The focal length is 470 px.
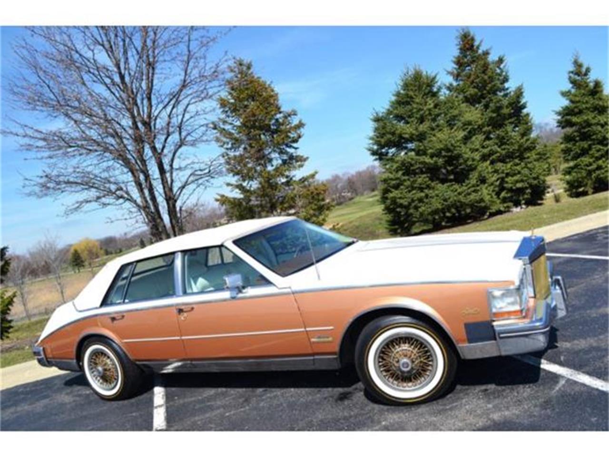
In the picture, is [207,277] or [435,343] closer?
[435,343]

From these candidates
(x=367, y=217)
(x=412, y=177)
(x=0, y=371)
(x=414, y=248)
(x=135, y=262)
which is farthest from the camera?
(x=367, y=217)

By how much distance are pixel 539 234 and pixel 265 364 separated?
8387 millimetres

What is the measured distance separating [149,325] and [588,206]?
12528 mm

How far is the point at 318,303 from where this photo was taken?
364 centimetres

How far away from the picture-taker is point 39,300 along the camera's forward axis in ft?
125

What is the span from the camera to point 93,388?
490cm

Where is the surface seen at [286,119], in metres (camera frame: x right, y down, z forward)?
(-0.85, -5.09, 21.86)

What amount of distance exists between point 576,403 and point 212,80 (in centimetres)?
966

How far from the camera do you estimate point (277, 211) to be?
2161 centimetres

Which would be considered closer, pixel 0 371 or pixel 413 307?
pixel 413 307

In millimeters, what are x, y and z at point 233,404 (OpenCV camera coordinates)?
(-617, 1541, 4102)

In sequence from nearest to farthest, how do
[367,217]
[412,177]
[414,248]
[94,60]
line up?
[414,248], [94,60], [412,177], [367,217]

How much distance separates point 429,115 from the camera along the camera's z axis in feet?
61.0

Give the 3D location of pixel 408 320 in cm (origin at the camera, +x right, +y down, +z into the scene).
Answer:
(75, 67, 339)

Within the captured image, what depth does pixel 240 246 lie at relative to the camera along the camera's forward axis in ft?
13.8

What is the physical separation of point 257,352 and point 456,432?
168 centimetres

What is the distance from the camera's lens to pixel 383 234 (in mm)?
21266

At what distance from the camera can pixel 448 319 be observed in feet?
10.8

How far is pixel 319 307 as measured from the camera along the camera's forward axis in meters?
3.63

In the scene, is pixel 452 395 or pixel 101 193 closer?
pixel 452 395

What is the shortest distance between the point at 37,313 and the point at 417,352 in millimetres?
37118

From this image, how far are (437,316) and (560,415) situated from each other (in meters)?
0.95
